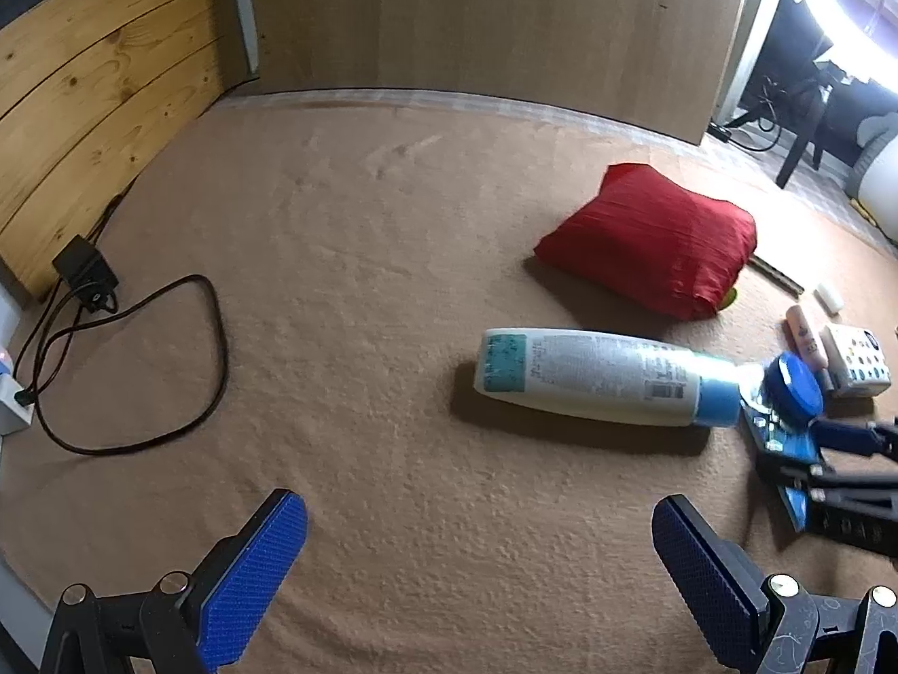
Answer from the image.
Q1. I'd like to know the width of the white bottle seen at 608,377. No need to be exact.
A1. About 0.04 m

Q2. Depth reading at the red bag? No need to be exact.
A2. About 0.22 m

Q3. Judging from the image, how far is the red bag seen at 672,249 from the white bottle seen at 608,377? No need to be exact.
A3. About 0.09 m

